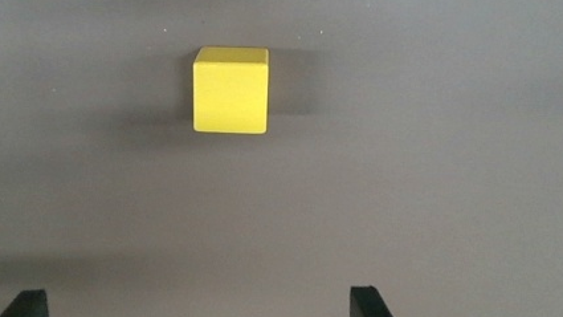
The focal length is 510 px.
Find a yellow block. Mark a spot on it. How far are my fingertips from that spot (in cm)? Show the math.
Where the fingertips would meet: at (199, 297), depth ≈ 16.4 cm
Yellow block: at (231, 92), depth ≈ 35.2 cm
Forward = object depth - fingertip depth = 35.2 - 16.4 = 18.8 cm
Right of the fingertips ≈ 0.9 cm
Down from the fingertips ≈ -7.3 cm
Straight-line distance = √(forward² + right² + down²) = √(18.8² + 0.9² + (-7.3)²) = 20.2 cm
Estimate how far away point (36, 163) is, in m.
0.425
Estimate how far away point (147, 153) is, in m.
0.415
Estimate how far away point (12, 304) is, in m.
0.139
